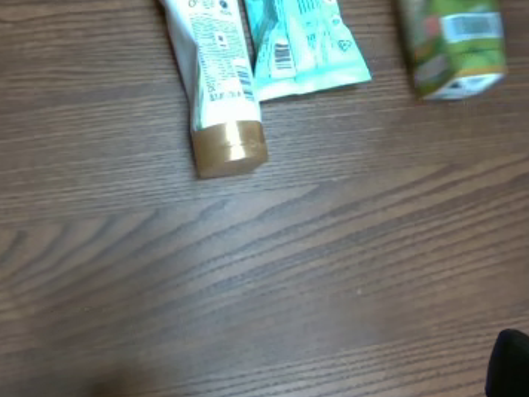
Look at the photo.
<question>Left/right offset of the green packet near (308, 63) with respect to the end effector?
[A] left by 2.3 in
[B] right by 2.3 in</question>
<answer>B</answer>
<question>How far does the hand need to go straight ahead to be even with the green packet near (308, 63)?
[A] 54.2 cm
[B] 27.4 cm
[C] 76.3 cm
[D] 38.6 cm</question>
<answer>B</answer>
